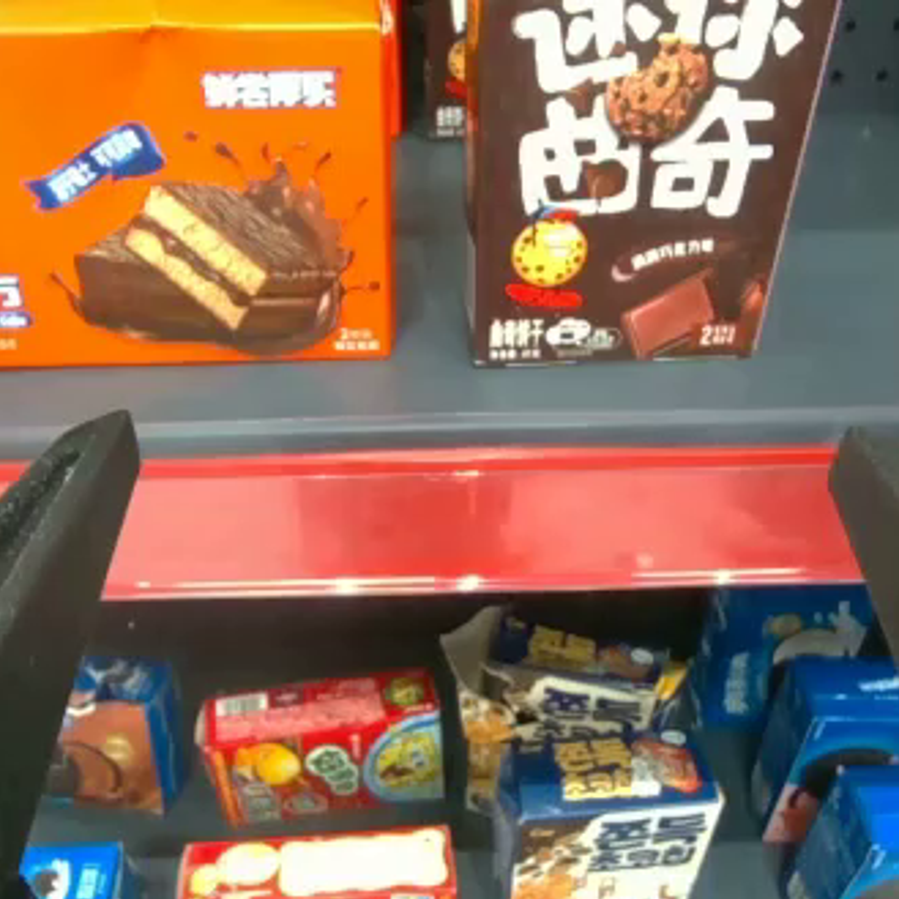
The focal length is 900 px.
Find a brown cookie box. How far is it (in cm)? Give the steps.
Location: (635, 178)
Endpoints: (468, 184), (796, 184)
Size in the image = 796 − 468 = 328 px
Actual size ≈ 9.4 cm
Depth = focal length × actual size ÷ size in the image = 900 × 9.4 ÷ 328 = 25.8 cm
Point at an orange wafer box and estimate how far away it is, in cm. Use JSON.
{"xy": [45, 178], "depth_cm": 25.1}
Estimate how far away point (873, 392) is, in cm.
28.0
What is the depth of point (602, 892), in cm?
49.7
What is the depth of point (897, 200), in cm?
39.7
